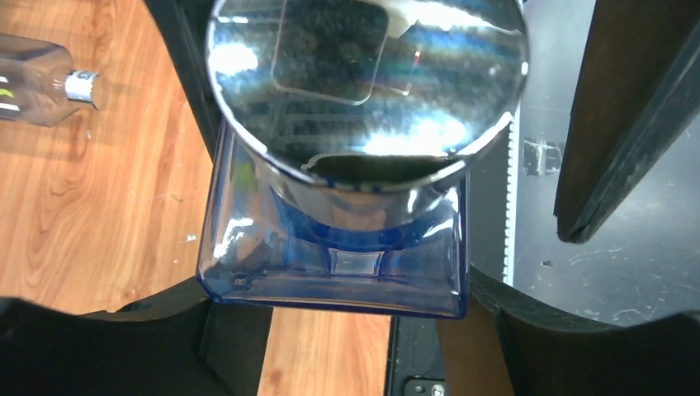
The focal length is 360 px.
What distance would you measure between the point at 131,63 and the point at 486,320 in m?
0.47

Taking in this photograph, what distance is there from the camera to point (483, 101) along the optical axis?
0.06 meters

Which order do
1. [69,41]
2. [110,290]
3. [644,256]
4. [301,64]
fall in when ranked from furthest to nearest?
[644,256] > [69,41] > [110,290] > [301,64]

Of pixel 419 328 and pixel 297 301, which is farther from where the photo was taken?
pixel 419 328

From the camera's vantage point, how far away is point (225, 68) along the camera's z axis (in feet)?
0.20

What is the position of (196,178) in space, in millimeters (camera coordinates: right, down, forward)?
(-176, -25, 390)

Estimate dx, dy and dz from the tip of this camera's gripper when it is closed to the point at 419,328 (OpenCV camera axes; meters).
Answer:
(0.071, 0.122, 0.243)

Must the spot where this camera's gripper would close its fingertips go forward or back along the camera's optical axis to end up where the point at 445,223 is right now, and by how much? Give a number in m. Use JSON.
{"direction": "back", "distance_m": 0.062}

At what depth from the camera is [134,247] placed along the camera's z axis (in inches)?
14.71

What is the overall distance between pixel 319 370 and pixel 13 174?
1.255 ft

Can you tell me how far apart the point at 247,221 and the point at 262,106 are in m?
0.03

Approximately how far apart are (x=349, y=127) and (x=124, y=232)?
1.316 feet

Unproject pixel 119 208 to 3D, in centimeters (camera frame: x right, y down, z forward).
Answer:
(-25.3, 0.7, 37.7)

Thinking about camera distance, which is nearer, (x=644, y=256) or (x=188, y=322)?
(x=188, y=322)

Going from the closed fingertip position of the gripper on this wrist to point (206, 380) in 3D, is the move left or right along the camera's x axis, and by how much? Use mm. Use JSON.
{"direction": "left", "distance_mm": 33}

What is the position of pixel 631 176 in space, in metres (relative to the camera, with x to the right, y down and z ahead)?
(0.057, -0.005, 0.073)

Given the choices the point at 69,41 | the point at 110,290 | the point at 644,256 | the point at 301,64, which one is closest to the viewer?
the point at 301,64

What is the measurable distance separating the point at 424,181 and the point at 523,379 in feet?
0.13

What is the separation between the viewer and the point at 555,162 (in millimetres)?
434

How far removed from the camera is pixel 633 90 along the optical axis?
0.07 m

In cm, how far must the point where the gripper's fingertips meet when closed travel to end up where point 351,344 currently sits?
27.0

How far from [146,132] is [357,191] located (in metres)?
0.41

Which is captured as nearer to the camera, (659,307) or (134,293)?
(134,293)

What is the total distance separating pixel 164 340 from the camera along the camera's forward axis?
0.06m

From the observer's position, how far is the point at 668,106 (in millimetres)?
63

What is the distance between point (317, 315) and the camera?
0.38m

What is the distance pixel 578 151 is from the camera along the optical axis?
0.285ft
